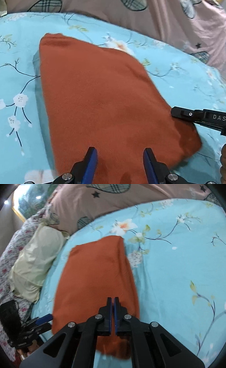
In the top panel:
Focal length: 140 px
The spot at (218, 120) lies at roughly 14.5 centimeters from the camera.
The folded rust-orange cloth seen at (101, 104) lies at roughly 18.1 centimeters from the camera.
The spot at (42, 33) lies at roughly 31.6 centimeters from the camera.
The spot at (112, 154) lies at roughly 13.6 centimeters from the camera.
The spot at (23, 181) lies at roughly 9.9 centimeters from the camera.
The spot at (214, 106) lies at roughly 40.4 centimeters from the camera.
